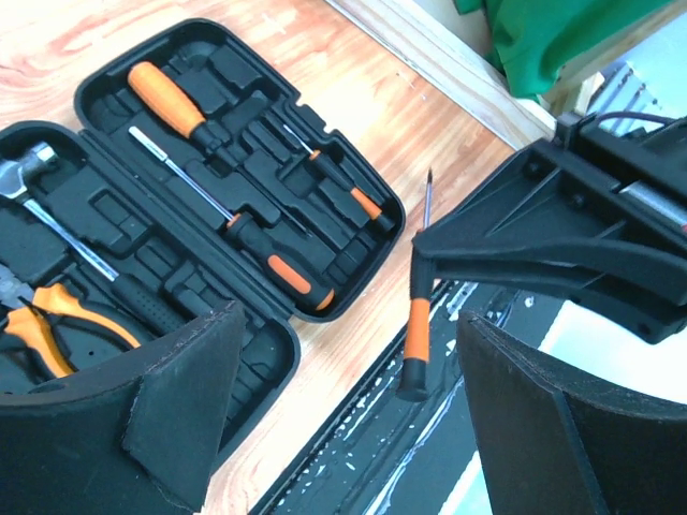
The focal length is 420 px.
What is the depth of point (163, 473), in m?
0.09
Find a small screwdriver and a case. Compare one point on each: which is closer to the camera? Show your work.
Small screwdriver: pixel (320, 160), depth ≈ 36.1 cm
Case: pixel (125, 204), depth ≈ 29.6 cm
Compare the depths: 29.6 < 36.1
Closer to the camera: case
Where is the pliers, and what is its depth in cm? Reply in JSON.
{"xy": [27, 324], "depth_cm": 25.8}
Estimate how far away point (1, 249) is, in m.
0.26
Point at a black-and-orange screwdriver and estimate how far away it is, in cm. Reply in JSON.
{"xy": [415, 349], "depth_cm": 19.1}
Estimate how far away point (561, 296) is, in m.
0.21
